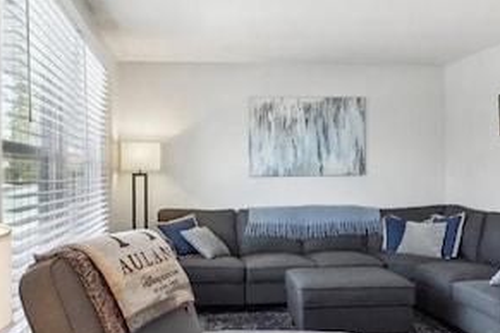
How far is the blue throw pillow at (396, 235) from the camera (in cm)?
495.7
